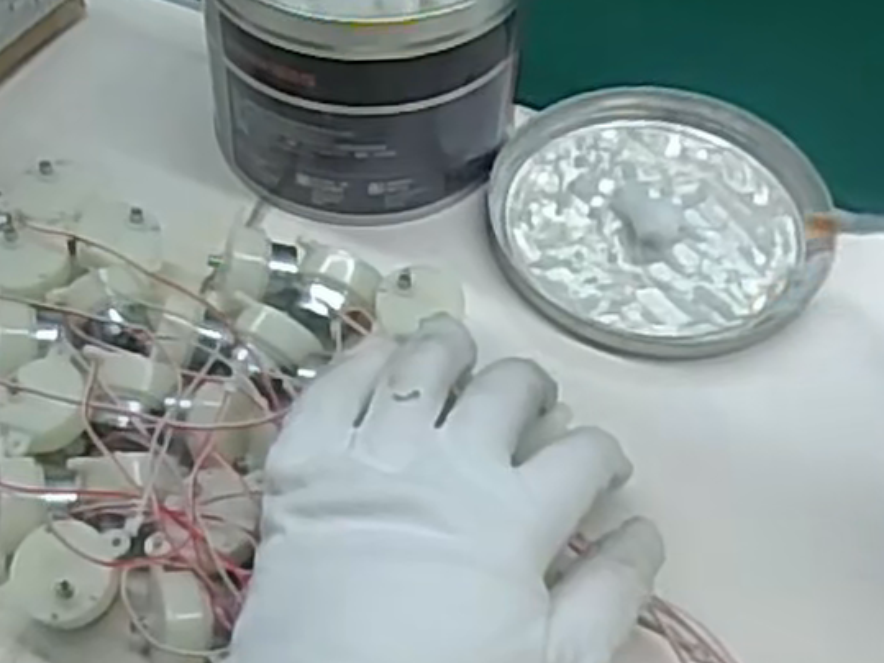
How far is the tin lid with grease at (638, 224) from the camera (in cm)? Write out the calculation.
Edge pixels: (486, 210), (831, 210)
True size: about 13.9 cm
Apparent size = 831 - 486 = 345 px
Focal length: about 1170 px
Depth = focal length * true size / apparent size = 1170 * 13.9 / 345 = 47.1 cm
